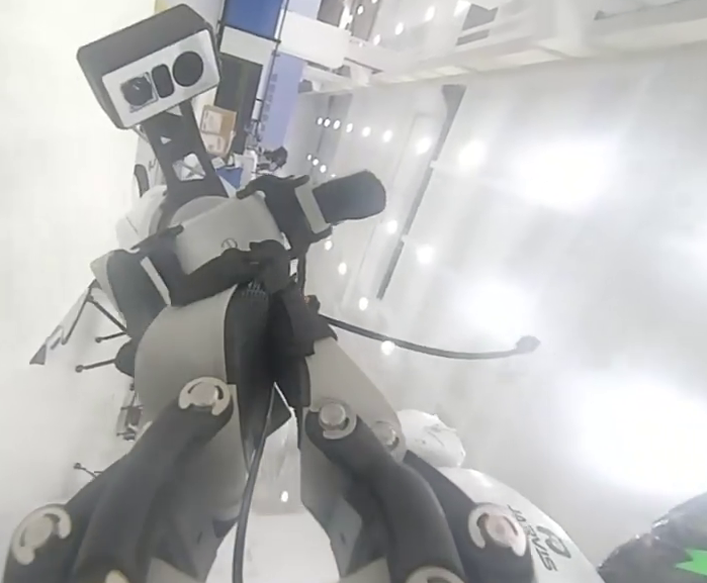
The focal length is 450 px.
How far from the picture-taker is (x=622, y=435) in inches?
153.83

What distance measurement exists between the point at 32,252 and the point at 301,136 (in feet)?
22.458

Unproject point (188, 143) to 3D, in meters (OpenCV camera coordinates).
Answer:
(-0.101, -0.088, 0.259)

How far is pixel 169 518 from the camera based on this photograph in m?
0.071

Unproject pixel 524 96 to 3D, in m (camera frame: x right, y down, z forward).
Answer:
(1.739, -2.071, 5.248)

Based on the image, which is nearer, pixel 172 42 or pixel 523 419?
pixel 172 42

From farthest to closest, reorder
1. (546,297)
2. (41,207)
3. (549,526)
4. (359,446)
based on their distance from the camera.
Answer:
(546,297), (549,526), (41,207), (359,446)

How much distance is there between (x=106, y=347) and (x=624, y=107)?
4.944m

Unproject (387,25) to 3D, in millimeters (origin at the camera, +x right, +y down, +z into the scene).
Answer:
(375, -3545, 6277)

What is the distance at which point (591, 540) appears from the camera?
155.39 inches

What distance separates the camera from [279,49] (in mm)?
5732

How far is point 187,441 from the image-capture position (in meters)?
0.081

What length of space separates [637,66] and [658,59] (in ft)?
0.498

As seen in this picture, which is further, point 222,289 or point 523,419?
point 523,419

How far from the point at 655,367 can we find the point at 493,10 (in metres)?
3.971

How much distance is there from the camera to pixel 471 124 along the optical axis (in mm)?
5812

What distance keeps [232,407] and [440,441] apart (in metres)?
0.620

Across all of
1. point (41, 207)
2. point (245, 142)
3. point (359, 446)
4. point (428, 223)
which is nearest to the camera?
point (359, 446)

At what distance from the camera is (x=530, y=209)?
16.282 feet

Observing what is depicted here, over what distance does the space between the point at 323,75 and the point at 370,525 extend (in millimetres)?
7197

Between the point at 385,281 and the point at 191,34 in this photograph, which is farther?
the point at 385,281

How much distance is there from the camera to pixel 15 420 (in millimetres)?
2138

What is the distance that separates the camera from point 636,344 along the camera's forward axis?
3.946m
